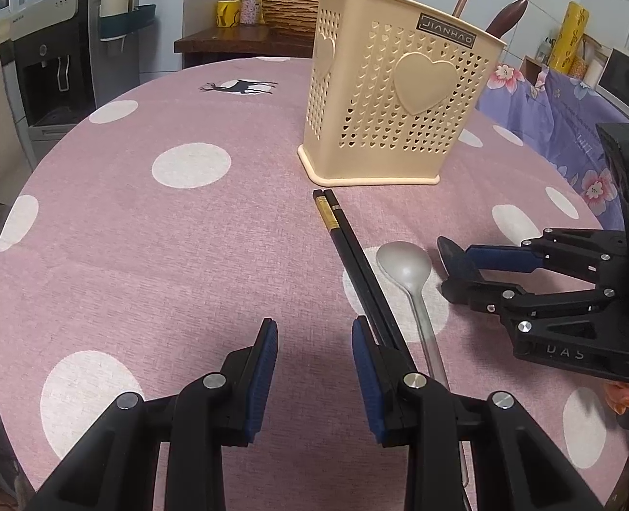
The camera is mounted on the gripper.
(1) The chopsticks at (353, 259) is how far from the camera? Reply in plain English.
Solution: It's 18.1 cm away.
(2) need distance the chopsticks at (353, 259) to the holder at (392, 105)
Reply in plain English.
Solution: roughly 11.4 cm
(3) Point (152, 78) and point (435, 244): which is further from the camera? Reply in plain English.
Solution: I'd go with point (152, 78).
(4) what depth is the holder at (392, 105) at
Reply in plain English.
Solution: Estimated at 18.6 cm.
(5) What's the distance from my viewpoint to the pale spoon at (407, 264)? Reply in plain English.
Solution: I'd estimate 19.0 cm.
